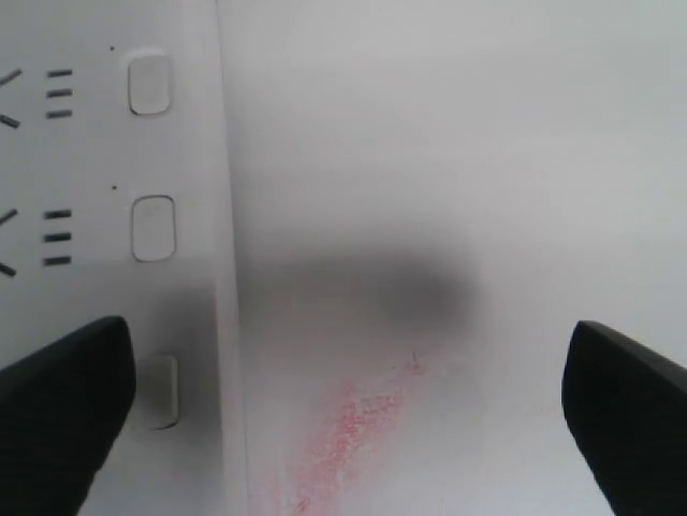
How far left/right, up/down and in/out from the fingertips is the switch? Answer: 1.8 inches left, 0.4 inches down, 0.4 inches forward.
